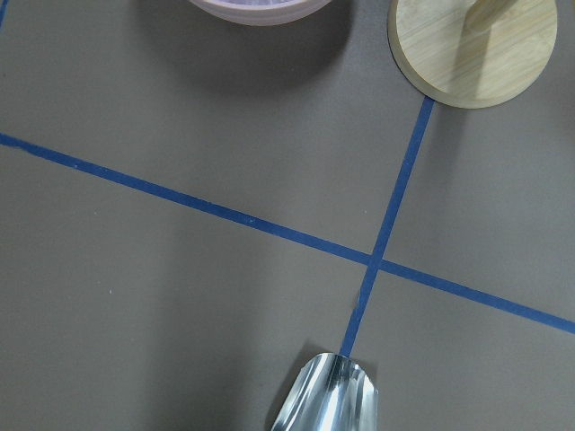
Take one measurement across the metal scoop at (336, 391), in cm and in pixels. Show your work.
Actual size ≈ 7.7 cm
Endpoints: (290, 391), (377, 391)
Size in the image = 377 - 290 = 87 px
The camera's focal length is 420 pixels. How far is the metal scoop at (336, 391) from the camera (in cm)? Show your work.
Distance = focal length · actual size / size in the image = 420 · 7.7 / 87 = 37.2 cm
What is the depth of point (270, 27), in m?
0.384
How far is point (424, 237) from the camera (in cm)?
37.8
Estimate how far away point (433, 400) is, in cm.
37.5
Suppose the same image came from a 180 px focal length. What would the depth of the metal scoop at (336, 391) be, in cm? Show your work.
Distance = focal length · actual size / size in the image = 180 · 7.7 / 87 = 15.9 cm
